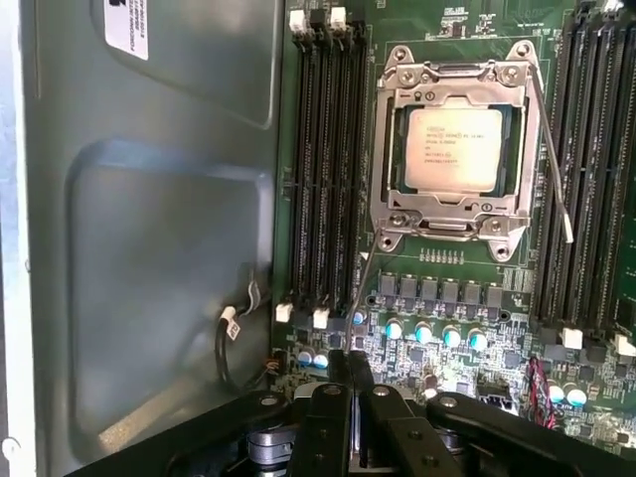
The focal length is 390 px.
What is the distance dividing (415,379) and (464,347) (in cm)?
3.1

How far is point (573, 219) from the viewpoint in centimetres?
17.9

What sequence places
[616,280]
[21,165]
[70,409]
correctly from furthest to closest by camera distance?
[616,280], [70,409], [21,165]

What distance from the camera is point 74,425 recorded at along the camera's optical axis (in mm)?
102

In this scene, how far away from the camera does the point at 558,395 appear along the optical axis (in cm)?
18.3

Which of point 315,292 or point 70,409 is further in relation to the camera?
point 315,292

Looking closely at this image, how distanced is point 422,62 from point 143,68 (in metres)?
0.13

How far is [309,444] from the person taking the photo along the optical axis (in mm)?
83

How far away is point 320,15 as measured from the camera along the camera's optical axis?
0.603 feet

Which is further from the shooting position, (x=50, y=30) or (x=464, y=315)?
(x=464, y=315)

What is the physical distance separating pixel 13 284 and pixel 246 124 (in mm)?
126

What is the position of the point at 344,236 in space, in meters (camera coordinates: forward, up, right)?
(0.208, 0.004, 0.013)

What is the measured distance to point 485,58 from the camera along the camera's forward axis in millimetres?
183

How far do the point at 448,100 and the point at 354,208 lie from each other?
0.222 feet

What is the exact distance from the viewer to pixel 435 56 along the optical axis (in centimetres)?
18.9

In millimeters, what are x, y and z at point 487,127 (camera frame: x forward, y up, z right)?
(179, 53, 78)

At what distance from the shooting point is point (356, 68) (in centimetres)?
19.5

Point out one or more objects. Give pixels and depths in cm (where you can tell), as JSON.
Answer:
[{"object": "motherboard", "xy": [437, 288], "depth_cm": 19.5}, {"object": "thin wire lever", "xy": [551, 149]}]
